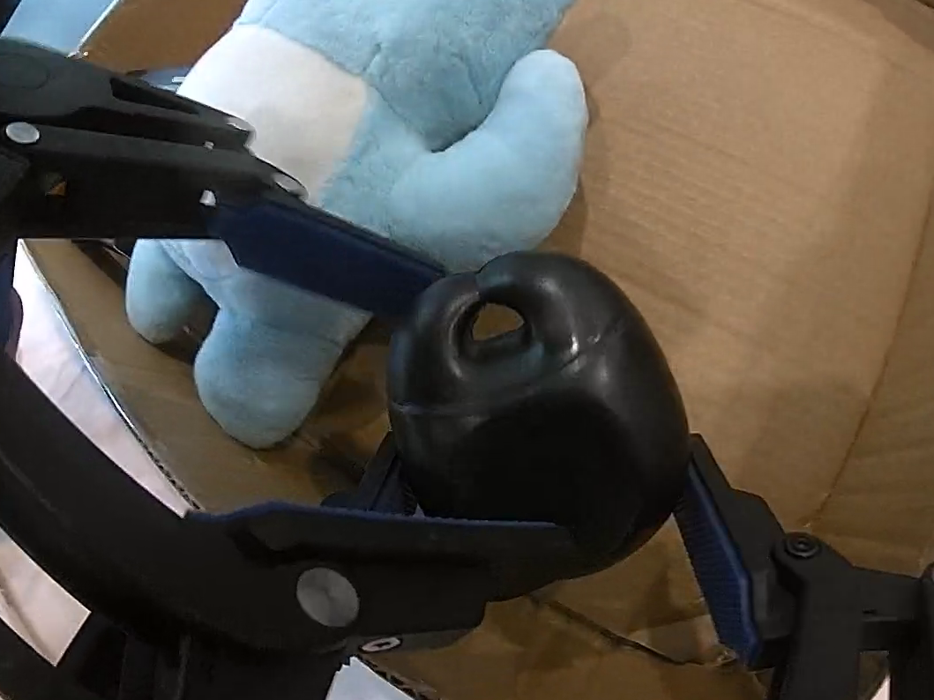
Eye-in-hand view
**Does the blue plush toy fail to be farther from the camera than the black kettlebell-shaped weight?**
No.

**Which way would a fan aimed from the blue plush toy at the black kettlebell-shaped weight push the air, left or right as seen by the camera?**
Right.

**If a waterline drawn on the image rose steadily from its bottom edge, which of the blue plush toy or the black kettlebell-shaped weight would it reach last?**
The blue plush toy.

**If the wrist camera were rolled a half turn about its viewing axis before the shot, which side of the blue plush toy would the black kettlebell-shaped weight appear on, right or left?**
Left.

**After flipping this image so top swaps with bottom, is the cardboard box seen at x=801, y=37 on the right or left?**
Right.

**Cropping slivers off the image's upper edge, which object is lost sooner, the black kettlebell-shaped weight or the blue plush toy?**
The blue plush toy.

